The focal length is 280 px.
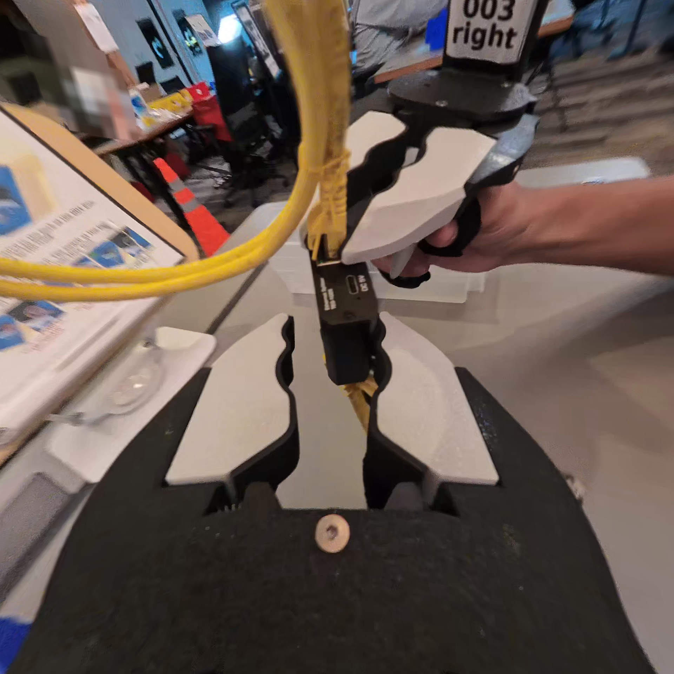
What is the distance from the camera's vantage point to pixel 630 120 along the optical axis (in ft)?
5.852

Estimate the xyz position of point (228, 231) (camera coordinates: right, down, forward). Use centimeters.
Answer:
(-94.0, -91.3, 245.4)

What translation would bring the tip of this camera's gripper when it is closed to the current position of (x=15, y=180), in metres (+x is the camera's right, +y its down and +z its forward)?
(-0.314, -0.144, 0.134)

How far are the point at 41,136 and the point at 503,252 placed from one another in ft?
1.534

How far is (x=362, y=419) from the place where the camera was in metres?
0.148

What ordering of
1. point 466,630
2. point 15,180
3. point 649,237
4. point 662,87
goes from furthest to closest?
point 662,87
point 15,180
point 649,237
point 466,630

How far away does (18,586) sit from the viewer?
27.8 cm

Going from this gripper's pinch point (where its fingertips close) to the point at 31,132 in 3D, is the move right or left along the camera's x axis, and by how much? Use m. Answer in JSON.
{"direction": "left", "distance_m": 0.316}

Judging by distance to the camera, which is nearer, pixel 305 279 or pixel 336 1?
pixel 336 1

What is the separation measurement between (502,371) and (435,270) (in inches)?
5.21

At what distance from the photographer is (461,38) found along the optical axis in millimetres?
149

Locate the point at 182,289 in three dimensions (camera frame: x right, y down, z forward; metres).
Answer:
(-0.055, -0.017, 0.101)

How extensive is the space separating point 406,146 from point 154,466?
0.163m

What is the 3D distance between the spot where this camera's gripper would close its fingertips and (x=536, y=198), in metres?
0.167

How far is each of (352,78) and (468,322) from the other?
6.104ft

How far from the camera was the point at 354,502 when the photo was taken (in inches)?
9.69

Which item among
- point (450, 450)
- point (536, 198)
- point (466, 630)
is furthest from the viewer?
point (536, 198)

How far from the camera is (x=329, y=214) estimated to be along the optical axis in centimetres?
9.6

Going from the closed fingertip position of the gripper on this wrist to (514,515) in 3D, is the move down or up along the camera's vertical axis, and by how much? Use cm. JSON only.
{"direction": "down", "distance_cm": 4.4}

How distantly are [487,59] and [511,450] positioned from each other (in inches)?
7.82

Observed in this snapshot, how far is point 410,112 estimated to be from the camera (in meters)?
0.145

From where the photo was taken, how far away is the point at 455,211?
0.379 feet

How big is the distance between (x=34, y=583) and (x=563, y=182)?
2.764 ft

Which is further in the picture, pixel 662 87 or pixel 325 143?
pixel 662 87

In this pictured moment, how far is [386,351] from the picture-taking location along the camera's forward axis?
99 millimetres

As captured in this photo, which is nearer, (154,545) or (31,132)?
(154,545)

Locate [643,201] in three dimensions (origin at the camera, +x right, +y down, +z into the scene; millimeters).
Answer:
(236, -104, 218)
